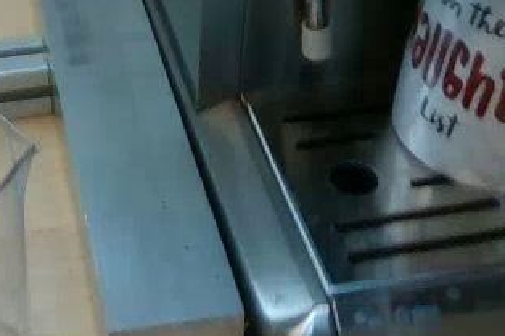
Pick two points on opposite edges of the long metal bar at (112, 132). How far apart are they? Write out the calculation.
Real size ≈ 5.1 cm
Edges: (66, 141), (181, 119)
Size in pixels = √((181 - 66)² + (141 - 119)²) = 117 px
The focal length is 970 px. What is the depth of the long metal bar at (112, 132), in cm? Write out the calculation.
Depth = focal length × real size / size in pixels = 970 × 5.1 / 117 = 42.3 cm
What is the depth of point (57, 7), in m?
0.481
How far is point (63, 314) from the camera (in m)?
0.417
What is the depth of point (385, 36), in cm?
41.2
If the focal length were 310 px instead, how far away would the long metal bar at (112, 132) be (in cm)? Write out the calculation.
Depth = focal length × real size / size in pixels = 310 × 5.1 / 117 = 13.5 cm
